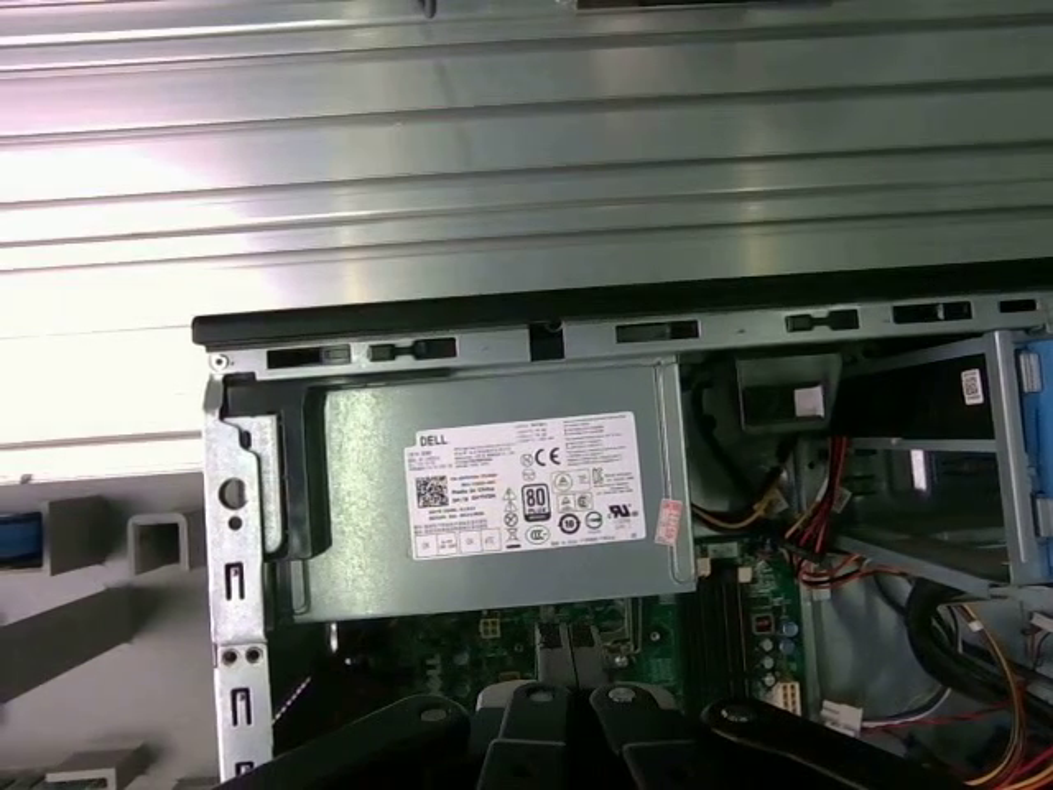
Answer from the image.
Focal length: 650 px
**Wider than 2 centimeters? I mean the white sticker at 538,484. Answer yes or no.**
Yes.

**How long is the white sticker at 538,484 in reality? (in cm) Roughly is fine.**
8 centimeters.

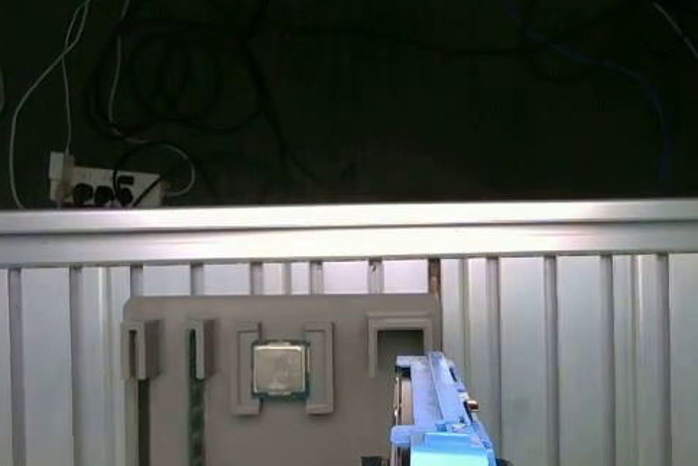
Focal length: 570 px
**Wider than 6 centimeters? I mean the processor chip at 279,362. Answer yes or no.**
No.

